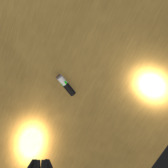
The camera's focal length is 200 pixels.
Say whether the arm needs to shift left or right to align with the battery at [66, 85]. Pretty sure it's right.
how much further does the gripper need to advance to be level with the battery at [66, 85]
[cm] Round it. Estimated 21 cm.
